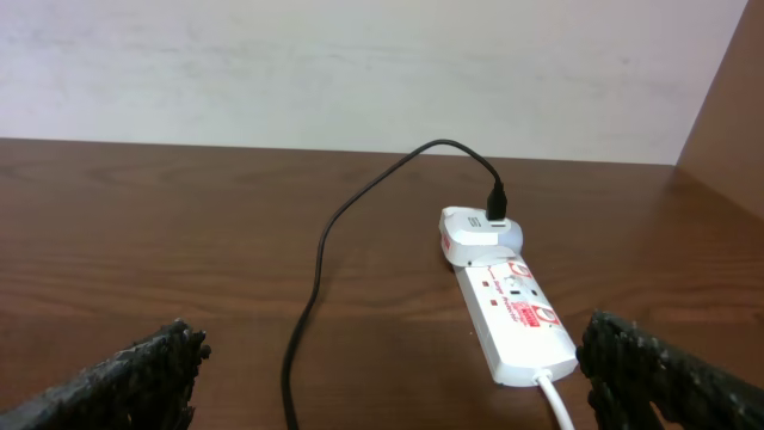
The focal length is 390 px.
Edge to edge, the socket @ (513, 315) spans 6.3 centimetres.
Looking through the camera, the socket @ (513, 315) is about 29.4 centimetres away.
